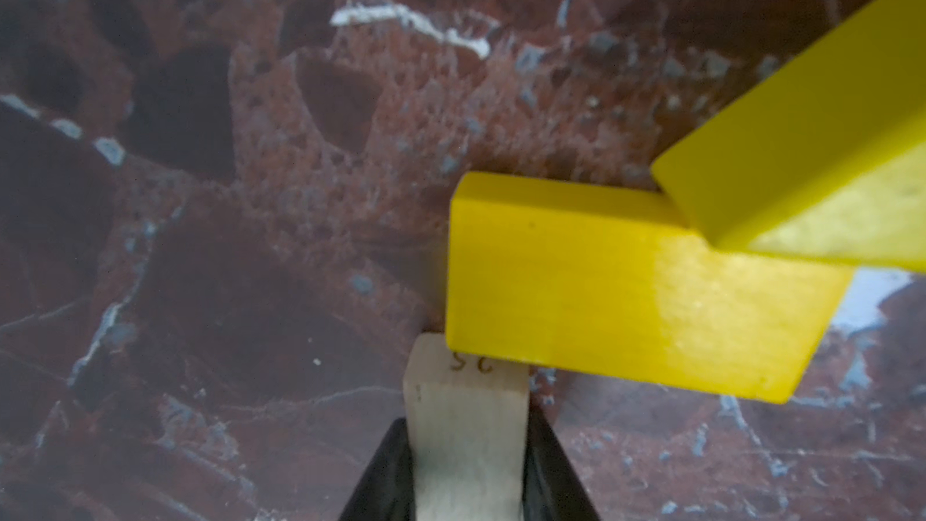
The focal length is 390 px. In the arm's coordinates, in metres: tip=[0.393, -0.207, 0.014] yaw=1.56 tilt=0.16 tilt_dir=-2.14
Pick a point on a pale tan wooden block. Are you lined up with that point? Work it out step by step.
Pale tan wooden block: at (467, 474)
Spot straight below the gripper: (472, 438)
Error right in the image ≈ 0.000 m
Error up in the image ≈ 0.002 m
Image right, in the arm's axes = (cos(yaw), sin(yaw)) = (cos(1.56), sin(1.56)) = (0.011, 1.000)
Image up, in the arm's axes = (-sin(yaw), cos(yaw)) = (-1.000, 0.011)
Move = error right × image right + error up × image up = 0.000 × (0.011, 1.000) + 0.002 × (-1.000, 0.011) = (-0.002, 0.000) m
Target = tip + move = (0.393, -0.207) + (-0.002, 0.000) = (0.391, -0.207) m
Length of the move = √((-0.002)² + 0.000²) = 0.002 m
Lined up (within 0.02 m)? 0.002 < 0.02, so yes
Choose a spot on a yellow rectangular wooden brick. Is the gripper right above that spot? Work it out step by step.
Yellow rectangular wooden brick: at (627, 293)
Spot straight below the gripper: (472, 438)
Error right in the image ≈ 0.026 m
Error up in the image ≈ 0.049 m
Image right, in the arm's axes = (cos(yaw), sin(yaw)) = (cos(1.56), sin(1.56)) = (0.011, 1.000)
Image up, in the arm's axes = (-sin(yaw), cos(yaw)) = (-1.000, 0.011)
Move = error right × image right + error up × image up = 0.026 × (0.011, 1.000) + 0.049 × (-1.000, 0.011) = (-0.049, 0.027) m
Target = tip + move = (0.393, -0.207) + (-0.049, 0.027) = (0.344, -0.180) m
Length of the move = √((-0.049)² + 0.027²) = 0.056 m
Lined up (within 0.02 m)? 0.056 ≥ 0.02, so no
